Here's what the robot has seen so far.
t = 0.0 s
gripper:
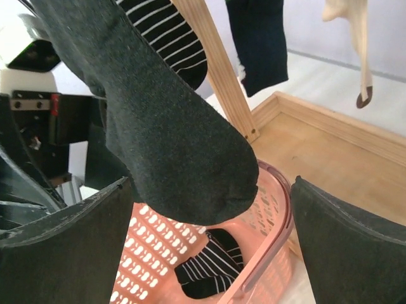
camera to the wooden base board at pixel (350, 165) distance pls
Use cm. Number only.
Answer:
45.4
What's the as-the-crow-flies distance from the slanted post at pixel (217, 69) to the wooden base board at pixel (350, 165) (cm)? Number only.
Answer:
28.1
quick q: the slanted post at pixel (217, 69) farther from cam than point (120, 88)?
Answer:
Yep
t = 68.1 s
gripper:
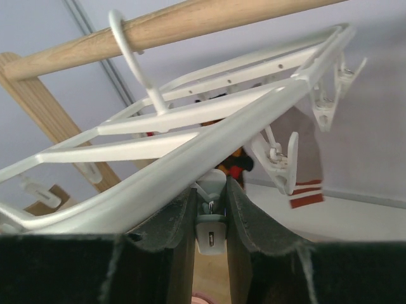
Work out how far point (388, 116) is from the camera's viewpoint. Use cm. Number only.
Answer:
51.7
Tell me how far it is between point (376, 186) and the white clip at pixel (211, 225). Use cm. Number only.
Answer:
66.4
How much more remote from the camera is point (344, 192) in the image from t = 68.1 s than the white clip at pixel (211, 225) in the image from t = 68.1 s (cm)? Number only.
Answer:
58.3
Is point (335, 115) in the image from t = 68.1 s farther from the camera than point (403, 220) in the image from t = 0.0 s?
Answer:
Yep
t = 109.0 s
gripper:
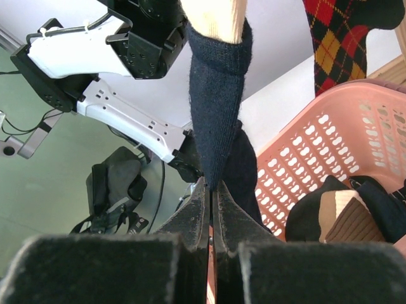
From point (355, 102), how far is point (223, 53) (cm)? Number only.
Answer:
28.6
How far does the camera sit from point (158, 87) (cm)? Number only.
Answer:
81.0
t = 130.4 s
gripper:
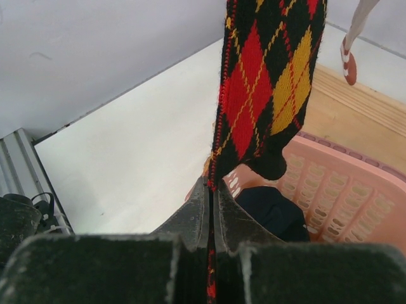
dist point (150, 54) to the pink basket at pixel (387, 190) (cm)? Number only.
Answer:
58.5
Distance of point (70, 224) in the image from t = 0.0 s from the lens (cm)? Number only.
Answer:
8.6
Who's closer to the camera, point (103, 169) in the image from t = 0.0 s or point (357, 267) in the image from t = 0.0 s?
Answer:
point (357, 267) in the image from t = 0.0 s
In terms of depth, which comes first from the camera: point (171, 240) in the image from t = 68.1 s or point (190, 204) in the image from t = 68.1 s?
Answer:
point (171, 240) in the image from t = 68.1 s
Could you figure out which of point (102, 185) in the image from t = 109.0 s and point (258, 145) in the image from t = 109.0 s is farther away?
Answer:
point (102, 185) in the image from t = 109.0 s
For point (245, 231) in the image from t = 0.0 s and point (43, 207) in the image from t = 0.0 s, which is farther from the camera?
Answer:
point (245, 231) in the image from t = 0.0 s
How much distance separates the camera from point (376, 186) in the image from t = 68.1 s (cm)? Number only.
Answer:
63.5
